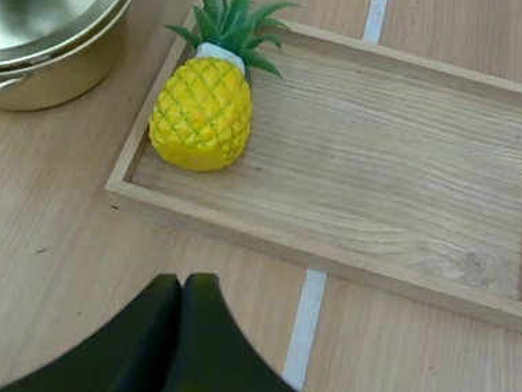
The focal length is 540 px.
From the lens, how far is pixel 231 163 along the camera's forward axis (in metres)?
0.34

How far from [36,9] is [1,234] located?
137 millimetres

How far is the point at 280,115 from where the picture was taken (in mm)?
359

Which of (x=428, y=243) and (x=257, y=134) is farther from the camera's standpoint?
(x=257, y=134)

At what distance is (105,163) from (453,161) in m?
0.23

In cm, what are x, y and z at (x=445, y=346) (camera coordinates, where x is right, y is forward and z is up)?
(10.4, 31.4, -8.5)

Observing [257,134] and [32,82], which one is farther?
[257,134]

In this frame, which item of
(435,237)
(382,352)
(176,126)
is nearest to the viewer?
(176,126)

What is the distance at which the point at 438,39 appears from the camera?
406mm

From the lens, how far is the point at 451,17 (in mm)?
416

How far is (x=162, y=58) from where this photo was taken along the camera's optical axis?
382 millimetres

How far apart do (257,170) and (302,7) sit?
15.2cm

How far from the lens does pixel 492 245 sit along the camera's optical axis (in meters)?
0.33

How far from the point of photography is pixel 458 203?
0.34 metres

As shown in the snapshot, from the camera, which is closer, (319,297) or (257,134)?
(319,297)

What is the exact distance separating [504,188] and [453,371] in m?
0.12

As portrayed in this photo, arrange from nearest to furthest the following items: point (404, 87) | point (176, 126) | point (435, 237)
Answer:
point (176, 126)
point (435, 237)
point (404, 87)

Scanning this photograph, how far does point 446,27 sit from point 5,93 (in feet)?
1.06

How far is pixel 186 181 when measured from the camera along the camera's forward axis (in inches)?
13.20

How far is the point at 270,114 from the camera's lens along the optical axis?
1.178 feet

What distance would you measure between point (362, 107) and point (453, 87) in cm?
6.8

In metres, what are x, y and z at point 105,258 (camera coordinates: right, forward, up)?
(-0.092, 0.322, -0.037)

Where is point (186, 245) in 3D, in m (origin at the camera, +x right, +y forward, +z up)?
(-0.045, 0.328, -0.030)
